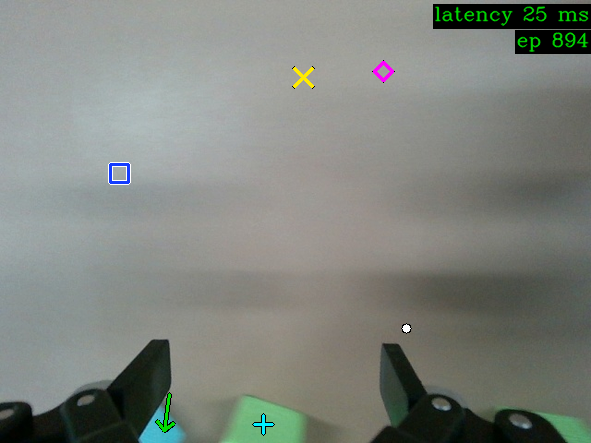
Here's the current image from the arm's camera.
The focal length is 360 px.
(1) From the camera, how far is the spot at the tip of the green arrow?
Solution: 13.5 inches
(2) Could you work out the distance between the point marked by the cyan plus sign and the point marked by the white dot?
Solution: 5.9 inches
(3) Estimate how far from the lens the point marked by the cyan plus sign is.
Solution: 12.2 inches
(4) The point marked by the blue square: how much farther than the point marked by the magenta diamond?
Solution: 1.6 inches
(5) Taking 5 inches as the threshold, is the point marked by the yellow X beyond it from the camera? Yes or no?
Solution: Yes
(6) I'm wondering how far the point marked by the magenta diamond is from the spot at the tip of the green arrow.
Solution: 14.9 inches
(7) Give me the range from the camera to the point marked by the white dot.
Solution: 12.1 inches
